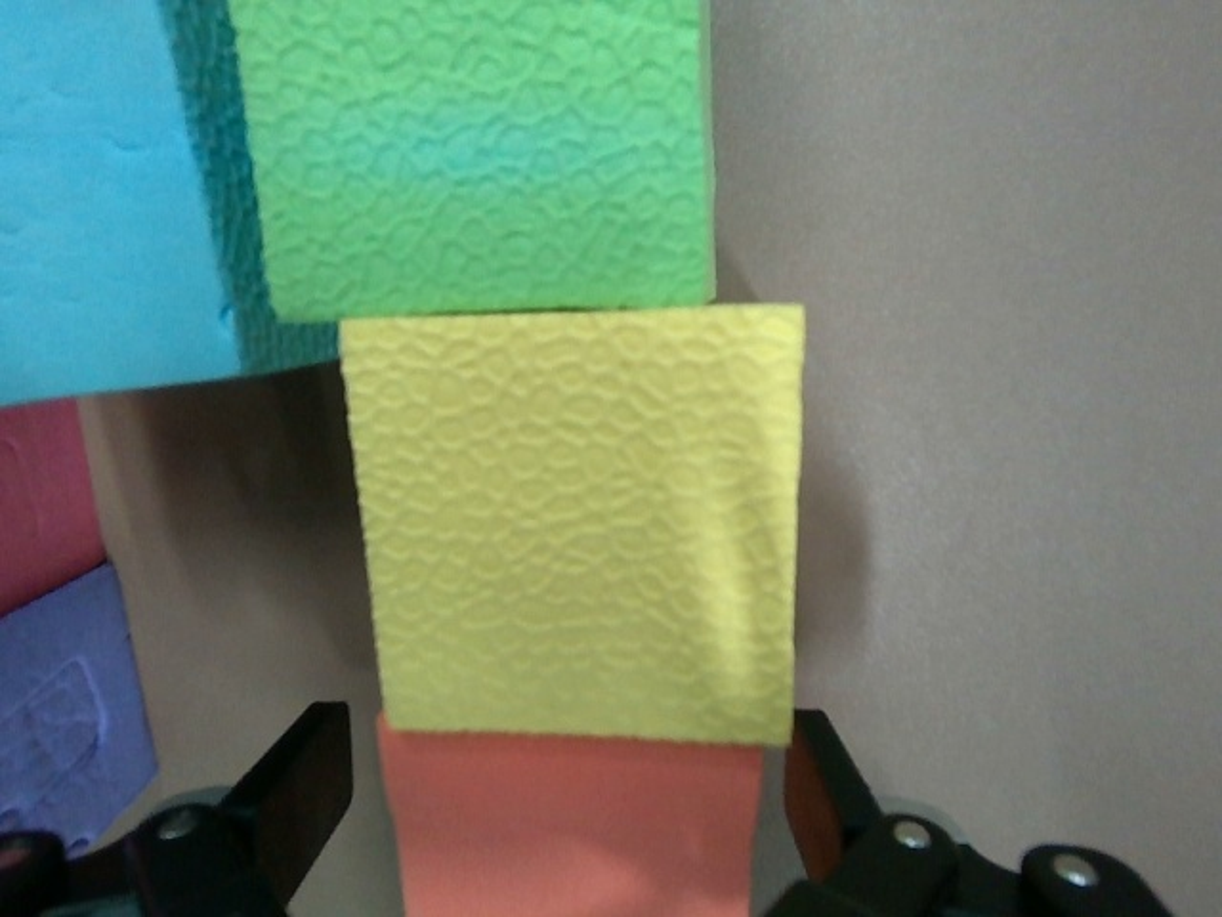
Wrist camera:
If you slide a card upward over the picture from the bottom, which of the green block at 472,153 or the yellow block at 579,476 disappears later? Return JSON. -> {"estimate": "the green block"}
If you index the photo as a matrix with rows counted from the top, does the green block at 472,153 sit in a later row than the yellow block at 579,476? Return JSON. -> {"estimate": "no"}
